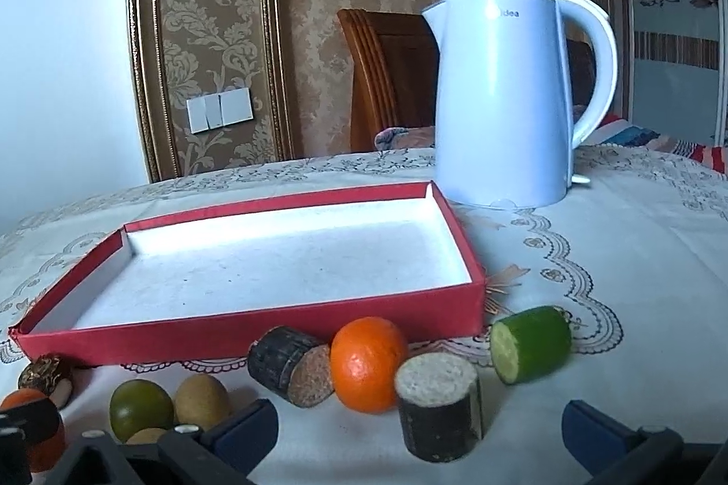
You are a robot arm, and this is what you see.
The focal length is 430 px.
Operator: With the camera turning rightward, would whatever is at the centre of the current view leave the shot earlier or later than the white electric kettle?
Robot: earlier
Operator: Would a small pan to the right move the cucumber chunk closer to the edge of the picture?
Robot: no
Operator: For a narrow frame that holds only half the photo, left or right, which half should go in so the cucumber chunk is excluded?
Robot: left
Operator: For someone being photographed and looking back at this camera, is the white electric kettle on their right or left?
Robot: left
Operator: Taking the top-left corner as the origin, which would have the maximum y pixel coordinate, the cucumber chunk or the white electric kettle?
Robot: the cucumber chunk
